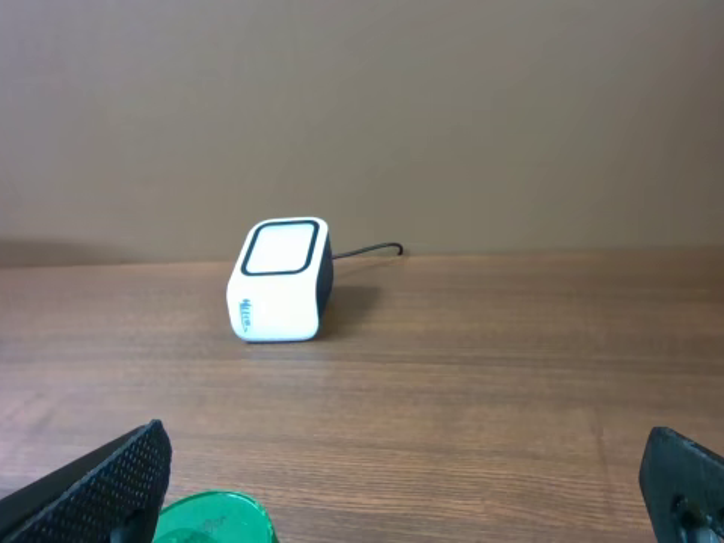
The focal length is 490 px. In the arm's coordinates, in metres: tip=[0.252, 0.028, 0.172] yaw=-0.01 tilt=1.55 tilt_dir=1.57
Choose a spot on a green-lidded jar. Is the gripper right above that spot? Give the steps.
Green-lidded jar: at (214, 518)
Spot straight below the gripper: below the image
Gap right in the image ≈ -0.092 m
Gap up in the image ≈ 0.071 m
Image right, in the arm's axes = (cos(yaw), sin(yaw)) = (cos(-0.01), sin(-0.01)) = (1.000, -0.010)
Image up, in the arm's axes = (-sin(yaw), cos(yaw)) = (0.010, 1.000)
Move = gap right × image right + gap up × image up = -0.092 × (1.000, -0.010) + 0.071 × (0.010, 1.000) = (-0.091, 0.072) m
New position = tip + move = (0.252, 0.028) + (-0.091, 0.072) = (0.161, 0.100) m
Length of the move = √((-0.091)² + 0.072²) = 0.116 m
Lined up (within 0.02 m)? 0.116 ≥ 0.02, so no
